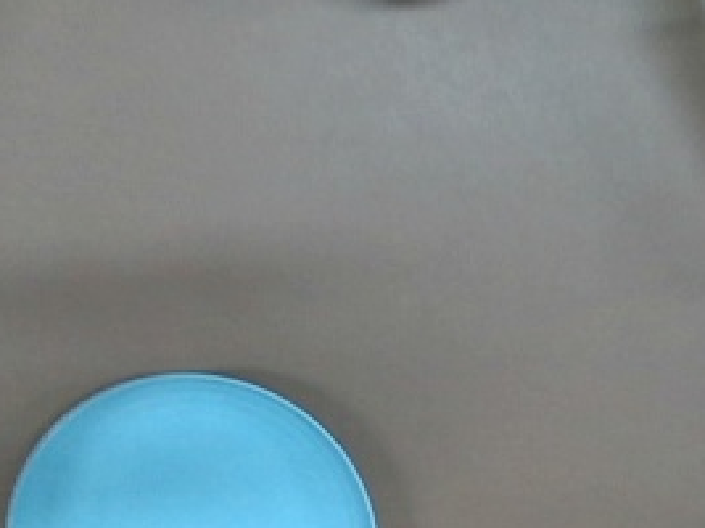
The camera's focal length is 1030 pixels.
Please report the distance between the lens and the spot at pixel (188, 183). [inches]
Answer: approx. 21.0 in
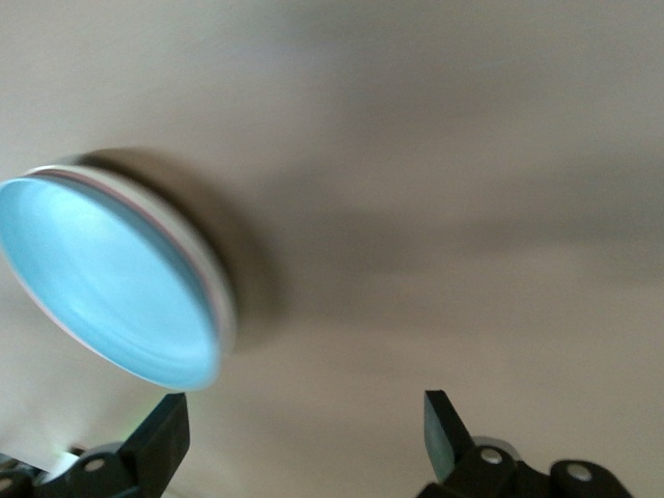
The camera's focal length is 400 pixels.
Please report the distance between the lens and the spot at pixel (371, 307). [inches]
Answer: approx. 10.9 in
